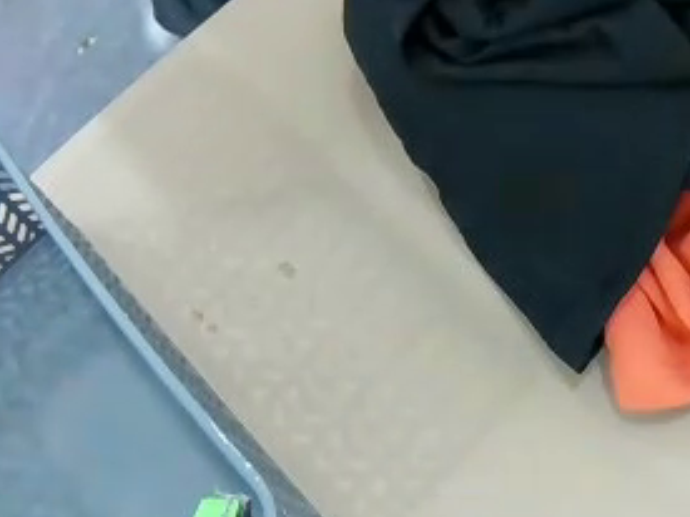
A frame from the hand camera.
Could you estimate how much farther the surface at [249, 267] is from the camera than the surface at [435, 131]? It's 11.0 centimeters deeper.
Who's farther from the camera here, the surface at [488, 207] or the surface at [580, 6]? The surface at [488, 207] is further.
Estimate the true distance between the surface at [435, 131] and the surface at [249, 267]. 16.0 centimeters
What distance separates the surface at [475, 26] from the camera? About 38.3 centimeters from the camera.
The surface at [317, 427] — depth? Approximately 47.9 centimeters.
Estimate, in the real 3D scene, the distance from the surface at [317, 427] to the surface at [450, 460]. Straight line: 7.4 centimeters.
